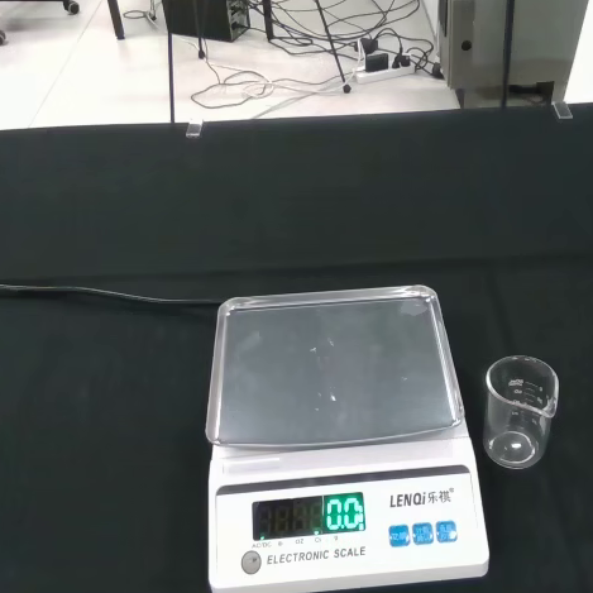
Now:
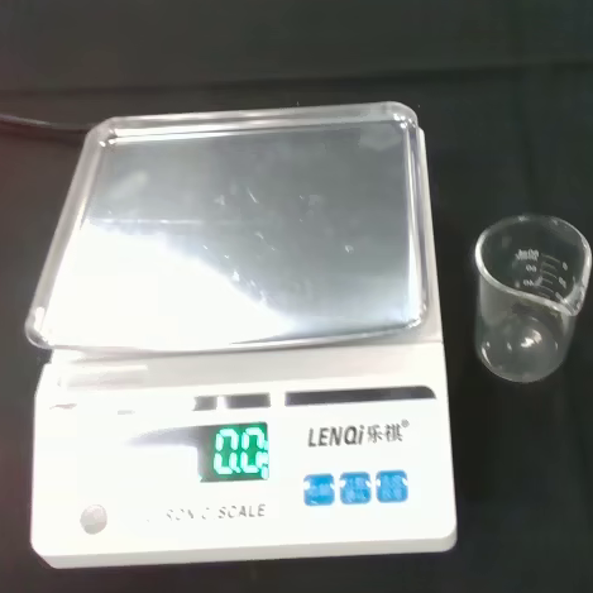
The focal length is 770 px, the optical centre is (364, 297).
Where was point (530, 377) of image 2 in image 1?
[522, 465]
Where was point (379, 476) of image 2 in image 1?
[438, 524]
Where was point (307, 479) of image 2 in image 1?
[391, 529]
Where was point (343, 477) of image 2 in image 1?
[414, 526]
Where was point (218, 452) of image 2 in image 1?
[328, 514]
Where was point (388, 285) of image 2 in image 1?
[432, 401]
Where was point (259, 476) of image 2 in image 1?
[358, 529]
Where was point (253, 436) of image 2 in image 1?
[351, 503]
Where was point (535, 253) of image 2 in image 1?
[520, 381]
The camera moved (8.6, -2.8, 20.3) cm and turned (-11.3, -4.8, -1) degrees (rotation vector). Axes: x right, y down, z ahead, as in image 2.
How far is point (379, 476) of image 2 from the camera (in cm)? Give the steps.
Same point in image 1: (438, 524)
Lens distortion: small
Without the rotation = (438, 524) rotated by (11.3, 4.8, 1) degrees = (497, 369)
Parallax in x = 497 − 379 = 118 px
Pixels from centre = 497 − 364 = 133 px
Depth = (focal length × move right − pixels from centre × move ahead) / parallax = (770 × 8.6 − 133 × 20.3) / 118 = (6622 − 2699.9) / 118 = 3922.1 / 118 = 33.2 cm
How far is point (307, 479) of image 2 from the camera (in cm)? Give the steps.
Same point in image 1: (391, 529)
Lens distortion: small
Without the rotation = (391, 529) rotated by (11.3, 4.8, 1) degrees = (451, 373)
Parallax in x = 451 − 307 = 144 px
Pixels from centre = 451 − 364 = 87 px
Depth = (focal length × move right − pixels from centre × move ahead) / parallax = (770 × 8.6 − 87 × 20.3) / 144 = (6622 − 1766.1) / 144 = 4855.9 / 144 = 33.7 cm
